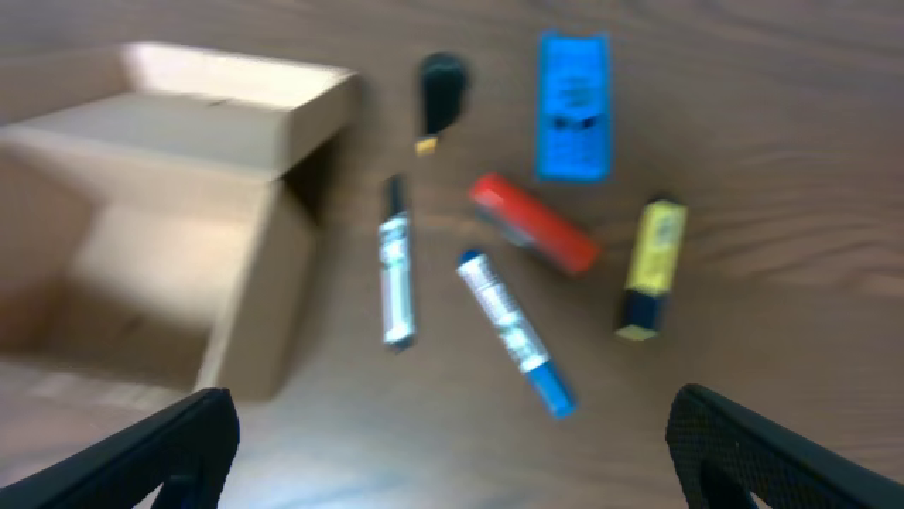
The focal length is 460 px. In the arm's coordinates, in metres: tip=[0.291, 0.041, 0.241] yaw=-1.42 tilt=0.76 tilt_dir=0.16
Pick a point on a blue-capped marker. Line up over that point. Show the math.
Blue-capped marker: pixel (512, 328)
Where the gripper would land: (450, 415)
Error right in the image: about 0.045 m
Error up in the image: about 0.061 m
Image right, in the arm's axes = (cos(yaw), sin(yaw)) = (cos(-1.42), sin(-1.42)) = (0.150, -0.989)
Image up, in the arm's axes = (-sin(yaw), cos(yaw)) = (0.989, 0.150)
Move = error right * image right + error up * image up = 0.045 * (0.150, -0.989) + 0.061 * (0.989, 0.150) = (0.067, -0.035) m
New position = tip + move = (0.291, 0.041) + (0.067, -0.035) = (0.358, 0.006) m
Length of the move = sqrt(0.067^2 + (-0.035)^2) = 0.076 m
Lined up before the move (within 0.02 m)? 0.076 >= 0.02, so no
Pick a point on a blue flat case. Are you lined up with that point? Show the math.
Blue flat case: pixel (575, 88)
Where the gripper would land: (450, 415)
Error right in the image: about 0.103 m
Error up in the image: about 0.259 m
Image right, in the arm's axes = (cos(yaw), sin(yaw)) = (cos(-1.42), sin(-1.42)) = (0.150, -0.989)
Image up, in the arm's axes = (-sin(yaw), cos(yaw)) = (0.989, 0.150)
Move = error right * image right + error up * image up = 0.103 * (0.150, -0.989) + 0.259 * (0.989, 0.150) = (0.272, -0.063) m
New position = tip + move = (0.291, 0.041) + (0.272, -0.063) = (0.563, -0.022) m
Length of the move = sqrt(0.272^2 + (-0.063)^2) = 0.279 m
Lined up (within 0.02 m)? 0.279 >= 0.02, so no
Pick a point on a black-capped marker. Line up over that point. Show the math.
Black-capped marker: pixel (397, 276)
Where the gripper would land: (450, 415)
Error right in the image: about -0.041 m
Error up in the image: about 0.099 m
Image right, in the arm's axes = (cos(yaw), sin(yaw)) = (cos(-1.42), sin(-1.42)) = (0.150, -0.989)
Image up, in the arm's axes = (-sin(yaw), cos(yaw)) = (0.989, 0.150)
Move = error right * image right + error up * image up = -0.041 * (0.150, -0.989) + 0.099 * (0.989, 0.150) = (0.092, 0.055) m
New position = tip + move = (0.291, 0.041) + (0.092, 0.055) = (0.383, 0.096) m
Length of the move = sqrt(0.092^2 + 0.055^2) = 0.107 m
Lined up before the move (within 0.02 m)? 0.107 >= 0.02, so no
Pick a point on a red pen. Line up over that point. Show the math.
Red pen: pixel (533, 224)
Where the gripper would land: (450, 415)
Error right in the image: about 0.061 m
Error up in the image: about 0.134 m
Image right, in the arm's axes = (cos(yaw), sin(yaw)) = (cos(-1.42), sin(-1.42)) = (0.150, -0.989)
Image up, in the arm's axes = (-sin(yaw), cos(yaw)) = (0.989, 0.150)
Move = error right * image right + error up * image up = 0.061 * (0.150, -0.989) + 0.134 * (0.989, 0.150) = (0.142, -0.040) m
New position = tip + move = (0.291, 0.041) + (0.142, -0.040) = (0.433, 0.001) m
Length of the move = sqrt(0.142^2 + (-0.040)^2) = 0.148 m
Lined up before the move (within 0.02 m)? 0.148 >= 0.02, so no
